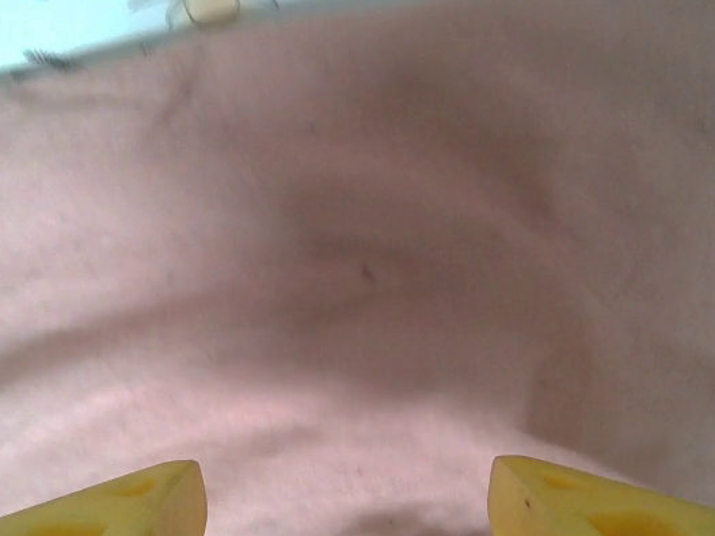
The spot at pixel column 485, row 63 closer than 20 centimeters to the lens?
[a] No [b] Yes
b
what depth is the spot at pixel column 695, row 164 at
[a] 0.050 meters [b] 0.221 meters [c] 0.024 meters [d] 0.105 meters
d
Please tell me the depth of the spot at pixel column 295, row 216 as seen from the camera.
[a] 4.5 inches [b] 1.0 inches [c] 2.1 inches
a
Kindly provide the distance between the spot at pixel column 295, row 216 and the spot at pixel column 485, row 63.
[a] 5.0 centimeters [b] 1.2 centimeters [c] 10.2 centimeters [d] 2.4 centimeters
a
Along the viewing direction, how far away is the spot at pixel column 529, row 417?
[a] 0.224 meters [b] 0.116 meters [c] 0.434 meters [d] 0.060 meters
b
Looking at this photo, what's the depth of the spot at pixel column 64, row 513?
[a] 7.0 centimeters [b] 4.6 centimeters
a
